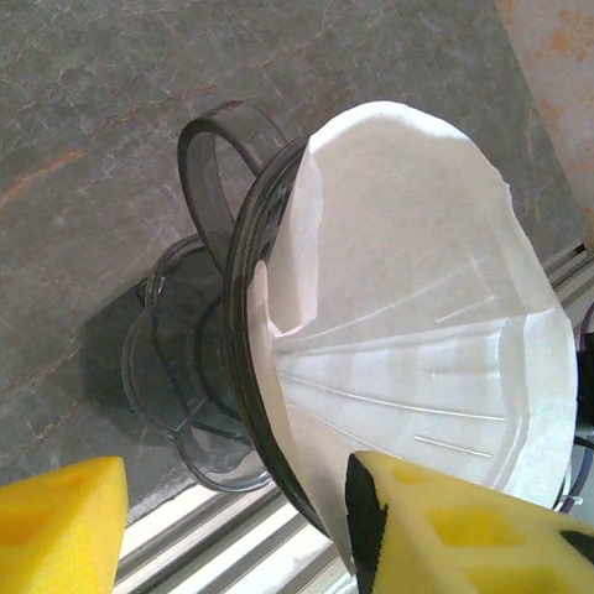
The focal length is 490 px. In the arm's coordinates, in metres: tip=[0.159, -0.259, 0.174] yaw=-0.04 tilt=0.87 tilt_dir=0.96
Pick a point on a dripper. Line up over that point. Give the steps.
Dripper: pixel (243, 322)
Where the gripper would land: (236, 478)
Gap right in the image ~ -0.004 m
Gap up in the image ~ 0.029 m
Image right, in the arm's axes = (cos(yaw), sin(yaw)) = (cos(-0.04), sin(-0.04)) = (0.999, -0.040)
Image up, in the arm's axes = (-sin(yaw), cos(yaw)) = (0.040, 0.999)
Move = gap right * image right + gap up * image up = -0.004 * (0.999, -0.040) + 0.029 * (0.040, 0.999) = (-0.003, 0.029) m
Target = tip + move = (0.159, -0.259) + (-0.003, 0.029) = (0.156, -0.230) m
Length of the move = sqrt((-0.003)**2 + 0.029**2) = 0.029 m
Lined up before the move (within 0.02 m)? 0.029 >= 0.02, so no
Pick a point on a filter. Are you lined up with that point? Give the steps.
Filter: pixel (422, 322)
Where the gripper would land: (236, 478)
Gap right in the image ~ 0.076 m
Gap up in the image ~ 0.040 m
Image right, in the arm's axes = (cos(yaw), sin(yaw)) = (cos(-0.04), sin(-0.04)) = (0.999, -0.040)
Image up, in the arm's axes = (-sin(yaw), cos(yaw)) = (0.040, 0.999)
Move = gap right * image right + gap up * image up = 0.076 * (0.999, -0.040) + 0.040 * (0.040, 0.999) = (0.078, 0.037) m
Target = tip + move = (0.159, -0.259) + (0.078, 0.037) = (0.237, -0.222) m
Length of the move = sqrt(0.078**2 + 0.037**2) = 0.086 m
Lined up (within 0.02 m)? 0.086 >= 0.02, so no
